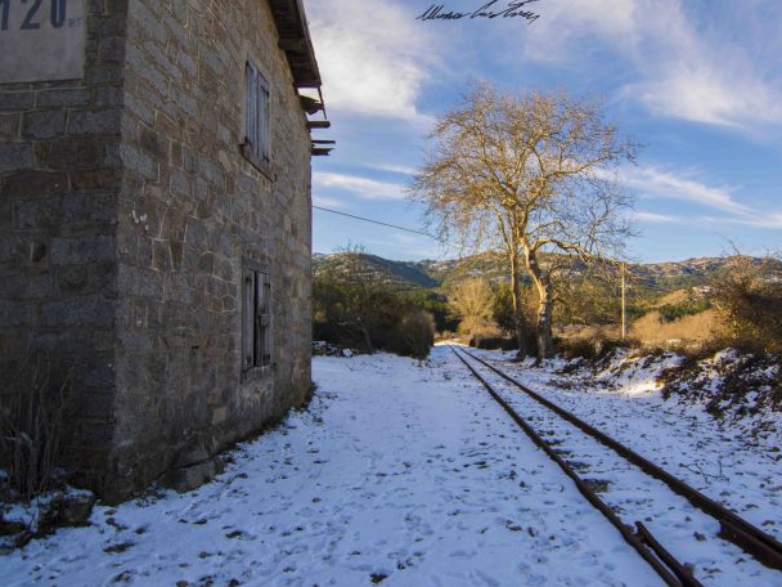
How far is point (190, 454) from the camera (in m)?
5.570
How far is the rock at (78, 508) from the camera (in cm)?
421.9
